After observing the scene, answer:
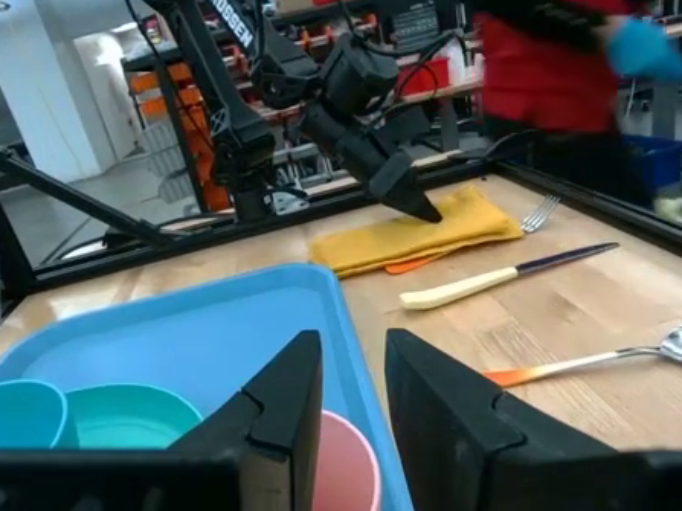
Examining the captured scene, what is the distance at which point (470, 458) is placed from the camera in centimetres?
6.5

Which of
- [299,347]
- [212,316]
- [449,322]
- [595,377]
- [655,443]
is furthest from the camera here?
[212,316]

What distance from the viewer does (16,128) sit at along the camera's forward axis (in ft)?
14.691

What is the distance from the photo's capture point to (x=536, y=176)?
647mm

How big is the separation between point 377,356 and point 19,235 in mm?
596

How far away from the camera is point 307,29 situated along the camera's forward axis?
2.114m

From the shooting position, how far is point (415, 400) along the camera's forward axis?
0.085 metres

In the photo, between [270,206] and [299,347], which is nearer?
[299,347]

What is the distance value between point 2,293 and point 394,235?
551mm

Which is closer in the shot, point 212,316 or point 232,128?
point 212,316

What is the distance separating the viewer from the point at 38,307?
0.632m

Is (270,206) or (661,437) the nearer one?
(661,437)

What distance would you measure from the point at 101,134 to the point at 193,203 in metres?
2.752

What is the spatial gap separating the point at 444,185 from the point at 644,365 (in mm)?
451

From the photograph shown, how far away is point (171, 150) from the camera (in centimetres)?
260.4

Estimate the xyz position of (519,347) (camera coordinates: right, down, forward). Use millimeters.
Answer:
(128, 66, 363)

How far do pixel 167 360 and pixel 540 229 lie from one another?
0.401 meters

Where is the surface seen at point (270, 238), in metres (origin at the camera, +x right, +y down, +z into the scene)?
(-0.099, -0.023, 0.682)

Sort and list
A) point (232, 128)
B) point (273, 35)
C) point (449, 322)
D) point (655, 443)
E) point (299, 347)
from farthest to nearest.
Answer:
point (232, 128)
point (273, 35)
point (449, 322)
point (655, 443)
point (299, 347)

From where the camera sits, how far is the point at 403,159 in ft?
1.860

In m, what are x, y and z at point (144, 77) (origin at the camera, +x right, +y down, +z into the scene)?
(-1.020, -0.925, 2.480)

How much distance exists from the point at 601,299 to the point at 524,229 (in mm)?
157

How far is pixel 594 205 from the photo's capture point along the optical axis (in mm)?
536
